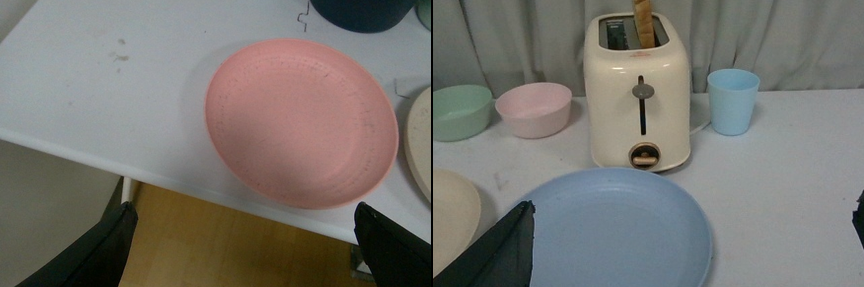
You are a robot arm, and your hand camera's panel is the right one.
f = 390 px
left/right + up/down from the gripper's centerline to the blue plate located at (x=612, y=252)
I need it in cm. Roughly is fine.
left by 4 centimeters; down by 26 centimeters
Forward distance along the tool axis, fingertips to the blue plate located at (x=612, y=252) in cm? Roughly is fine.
about 20 centimeters
